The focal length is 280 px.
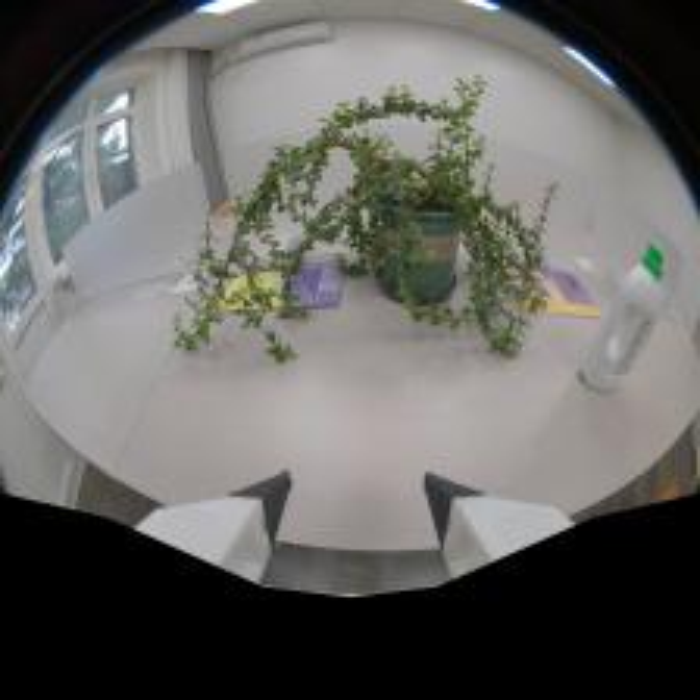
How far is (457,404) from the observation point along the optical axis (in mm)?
317

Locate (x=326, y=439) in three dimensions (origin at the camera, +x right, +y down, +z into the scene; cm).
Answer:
(-2.7, 9.9, 29.9)

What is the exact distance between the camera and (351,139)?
0.330m

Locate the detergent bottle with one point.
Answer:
[623,326]

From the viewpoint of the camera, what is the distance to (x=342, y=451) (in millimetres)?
286

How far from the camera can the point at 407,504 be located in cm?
23.8

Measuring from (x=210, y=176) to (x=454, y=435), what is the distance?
243.8 cm

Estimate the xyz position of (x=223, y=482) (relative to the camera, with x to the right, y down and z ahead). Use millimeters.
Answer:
(-143, 148, 259)

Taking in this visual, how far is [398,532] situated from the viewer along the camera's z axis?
8.55 inches

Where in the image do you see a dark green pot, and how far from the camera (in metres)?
[420, 254], 0.292 metres

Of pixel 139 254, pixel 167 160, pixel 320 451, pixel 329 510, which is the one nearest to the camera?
pixel 329 510

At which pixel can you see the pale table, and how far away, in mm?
[345, 423], 311 mm

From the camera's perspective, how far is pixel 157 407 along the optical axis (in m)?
0.335

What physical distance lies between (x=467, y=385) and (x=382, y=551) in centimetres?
23.0

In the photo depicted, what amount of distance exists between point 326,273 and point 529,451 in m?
0.487

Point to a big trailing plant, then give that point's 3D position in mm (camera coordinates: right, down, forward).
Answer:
(376, 204), at (40, -223, 370)

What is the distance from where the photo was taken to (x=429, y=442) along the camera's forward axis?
28.5cm

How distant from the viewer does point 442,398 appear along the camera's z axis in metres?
0.325

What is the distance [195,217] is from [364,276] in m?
0.476

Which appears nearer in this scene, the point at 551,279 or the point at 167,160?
the point at 551,279

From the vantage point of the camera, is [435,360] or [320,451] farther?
[435,360]
